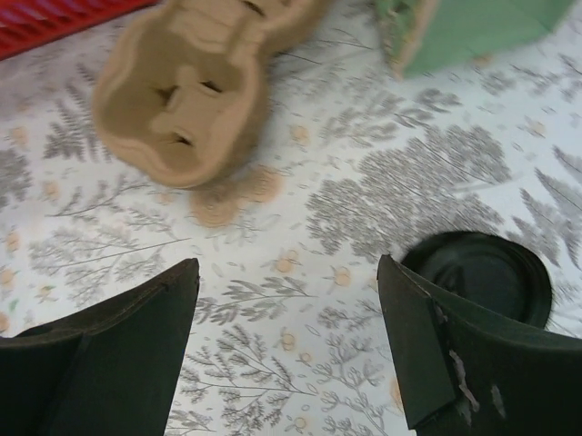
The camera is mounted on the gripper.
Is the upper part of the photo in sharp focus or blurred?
The upper part of the photo is blurred.

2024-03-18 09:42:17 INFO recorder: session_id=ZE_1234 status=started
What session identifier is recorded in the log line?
The session identifier recorded in the log line is ZE_1234.

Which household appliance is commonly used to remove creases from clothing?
A clothes iron.

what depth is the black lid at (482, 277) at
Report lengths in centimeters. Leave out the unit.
24.5

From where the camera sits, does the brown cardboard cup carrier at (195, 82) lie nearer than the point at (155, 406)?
nope

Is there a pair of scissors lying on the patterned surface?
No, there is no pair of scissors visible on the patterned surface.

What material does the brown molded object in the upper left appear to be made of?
It appears to be made of molded cardboard or paper pulp.

